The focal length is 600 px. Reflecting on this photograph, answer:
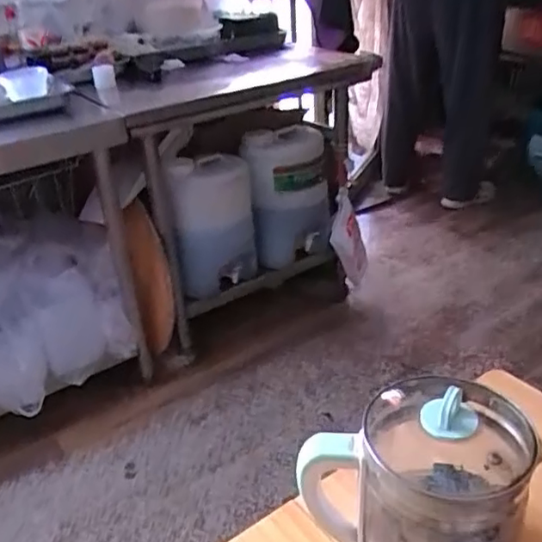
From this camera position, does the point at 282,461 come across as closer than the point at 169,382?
Yes

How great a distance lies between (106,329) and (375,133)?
5.744 feet

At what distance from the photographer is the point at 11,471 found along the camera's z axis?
4.788 ft

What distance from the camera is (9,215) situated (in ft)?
5.555

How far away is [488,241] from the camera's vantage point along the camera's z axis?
238.9 centimetres

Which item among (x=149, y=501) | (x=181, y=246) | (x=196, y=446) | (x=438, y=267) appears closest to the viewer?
(x=149, y=501)

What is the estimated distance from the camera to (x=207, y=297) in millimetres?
1816

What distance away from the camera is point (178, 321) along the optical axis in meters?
1.770

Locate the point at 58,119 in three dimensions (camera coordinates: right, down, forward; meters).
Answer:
(-0.523, -0.373, 1.467)

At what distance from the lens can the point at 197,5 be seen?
1957 mm

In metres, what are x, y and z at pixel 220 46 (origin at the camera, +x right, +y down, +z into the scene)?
(-0.177, -0.787, 2.103)

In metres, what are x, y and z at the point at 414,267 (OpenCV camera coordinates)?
(0.552, -0.015, 2.308)

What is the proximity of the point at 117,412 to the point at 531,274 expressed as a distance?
1.575 metres

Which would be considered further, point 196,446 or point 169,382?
point 169,382

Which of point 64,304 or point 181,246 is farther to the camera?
point 181,246

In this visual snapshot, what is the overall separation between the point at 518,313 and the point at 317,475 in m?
1.731

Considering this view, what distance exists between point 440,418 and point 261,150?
1393 millimetres

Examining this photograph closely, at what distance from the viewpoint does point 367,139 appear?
284.7 centimetres

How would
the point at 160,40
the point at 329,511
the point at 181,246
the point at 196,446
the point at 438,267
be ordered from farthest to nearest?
1. the point at 438,267
2. the point at 160,40
3. the point at 181,246
4. the point at 196,446
5. the point at 329,511

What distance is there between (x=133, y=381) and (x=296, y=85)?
0.976 meters

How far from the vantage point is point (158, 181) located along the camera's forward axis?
63.30 inches

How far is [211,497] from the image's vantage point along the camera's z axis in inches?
56.10

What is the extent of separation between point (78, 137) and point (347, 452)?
1168mm
